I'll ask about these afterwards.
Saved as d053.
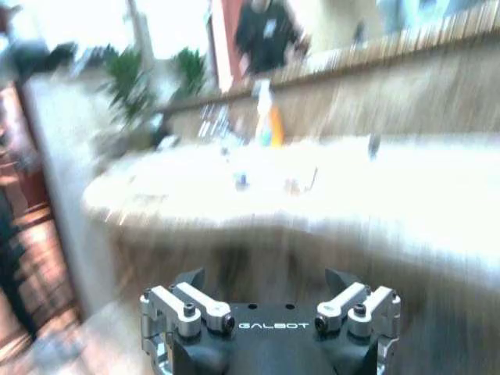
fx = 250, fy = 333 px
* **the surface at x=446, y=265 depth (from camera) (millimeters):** 239
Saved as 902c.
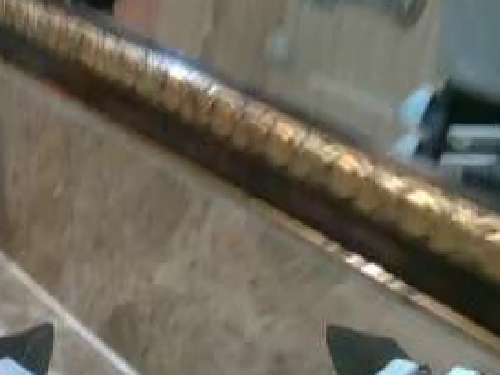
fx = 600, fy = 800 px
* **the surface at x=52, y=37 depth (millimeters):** 469
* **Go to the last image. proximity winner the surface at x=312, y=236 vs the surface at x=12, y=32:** surface at x=312, y=236
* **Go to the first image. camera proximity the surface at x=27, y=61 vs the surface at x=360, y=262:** surface at x=360, y=262
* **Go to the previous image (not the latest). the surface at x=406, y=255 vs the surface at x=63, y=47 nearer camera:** surface at x=406, y=255
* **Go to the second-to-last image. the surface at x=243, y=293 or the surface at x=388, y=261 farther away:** surface at x=243, y=293
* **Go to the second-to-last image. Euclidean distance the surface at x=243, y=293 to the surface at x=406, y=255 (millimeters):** 277
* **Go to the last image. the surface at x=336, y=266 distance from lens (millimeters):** 365
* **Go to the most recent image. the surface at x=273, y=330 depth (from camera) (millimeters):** 385
